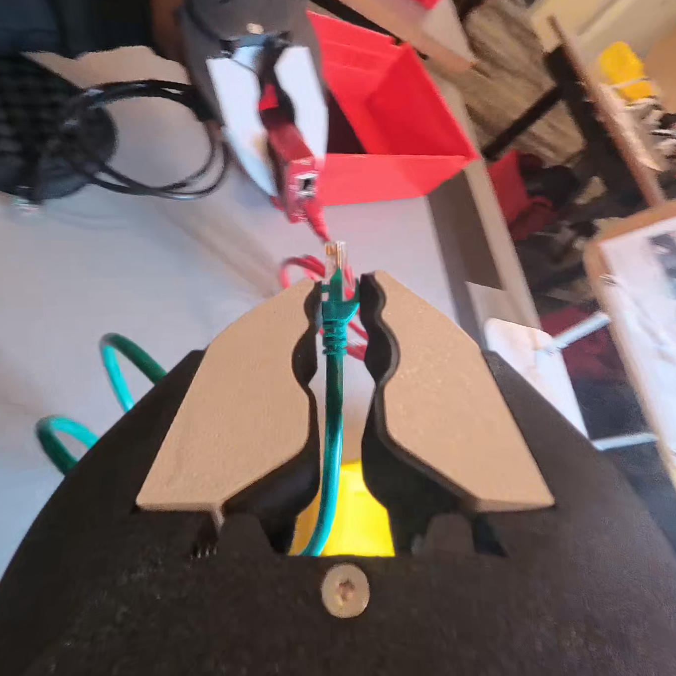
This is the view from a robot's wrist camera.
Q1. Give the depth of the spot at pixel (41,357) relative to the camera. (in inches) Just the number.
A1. 11.2

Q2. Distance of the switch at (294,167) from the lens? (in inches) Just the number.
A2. 10.4

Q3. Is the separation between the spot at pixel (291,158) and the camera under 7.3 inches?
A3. No

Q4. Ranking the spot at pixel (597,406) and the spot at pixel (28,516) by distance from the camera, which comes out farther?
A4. spot at pixel (597,406)

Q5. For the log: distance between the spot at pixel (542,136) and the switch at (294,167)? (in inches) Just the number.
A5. 150.8

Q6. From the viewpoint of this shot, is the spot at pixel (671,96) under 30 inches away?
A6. No

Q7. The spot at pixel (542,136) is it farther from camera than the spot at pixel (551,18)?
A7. Yes

